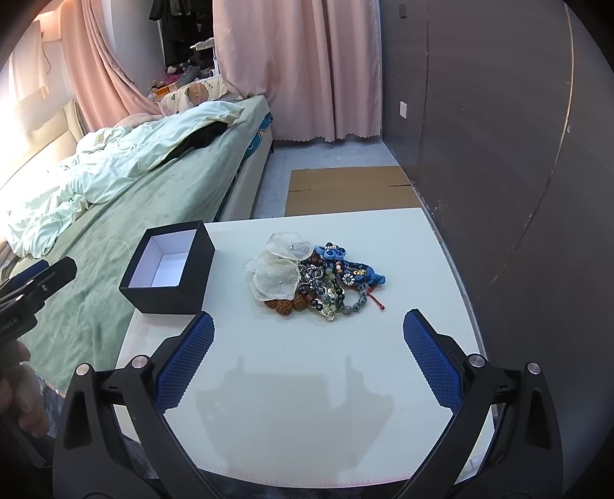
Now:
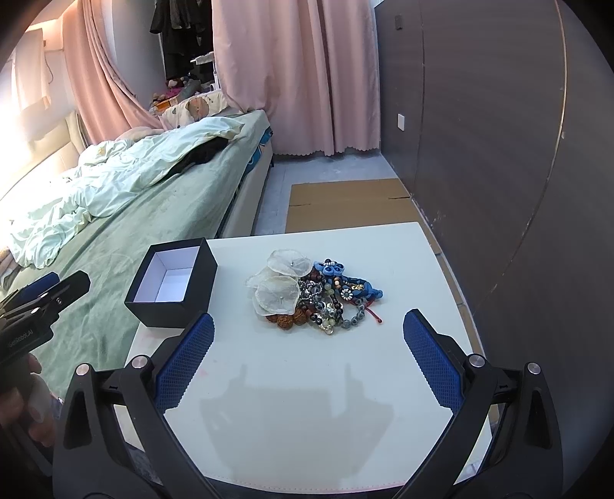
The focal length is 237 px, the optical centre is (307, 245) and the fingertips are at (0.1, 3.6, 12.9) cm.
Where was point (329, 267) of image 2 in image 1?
[330, 250]
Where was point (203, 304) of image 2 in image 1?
[199, 289]
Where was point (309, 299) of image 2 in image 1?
[310, 284]
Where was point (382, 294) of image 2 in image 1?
[384, 280]
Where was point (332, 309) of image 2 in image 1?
[333, 294]
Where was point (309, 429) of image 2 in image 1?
[307, 421]
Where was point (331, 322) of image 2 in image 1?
[332, 308]
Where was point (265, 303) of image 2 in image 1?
[264, 287]
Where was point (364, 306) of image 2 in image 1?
[366, 292]
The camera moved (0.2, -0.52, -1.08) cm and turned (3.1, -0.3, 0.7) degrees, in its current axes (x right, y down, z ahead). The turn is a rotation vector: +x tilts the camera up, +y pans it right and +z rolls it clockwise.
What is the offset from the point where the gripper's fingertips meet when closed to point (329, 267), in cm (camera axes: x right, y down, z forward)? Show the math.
In image 1: (330, 250)
Lens distortion: small
With the camera's turn undone = (330, 250) rotated by (-3.1, 0.3, -0.7) degrees = (331, 263)
Disparity in y = 263 - 267 = -4 px, too small to triangulate
Depth ≈ 29.7 cm
Right of the camera = (x - centre x) × depth / focal length = (329 - 307) × 29.7 / 237 = 2.8 cm
Down from the camera = (y - centre y) × depth / focal length = (267 - 245) × 29.7 / 237 = 2.8 cm
From the fingertips = (right, down, depth) - fingertips = (2.8, 2.8, 29.7) - (0.1, 3.6, 12.9) = (2.7, -0.8, 16.8) cm
Is that point where the fingertips would close? no
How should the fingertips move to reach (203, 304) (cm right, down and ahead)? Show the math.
In image 1: (199, 289)
Lens distortion: small
With the camera's turn undone = (199, 289) rotated by (-3.1, 0.3, -0.7) degrees = (200, 304)
Disparity in x = 200 - 203 = -3 px, too small to triangulate
Depth ≈ 28.9 cm
Right of the camera ≈ -14.0 cm
Down from the camera ≈ 7.9 cm
From the fingertips = (right, down, depth) - fingertips = (-14.0, 7.9, 28.9) - (0.1, 3.6, 12.9) = (-14.1, 4.3, 16.0) cm
Is that point where the fingertips would close? no
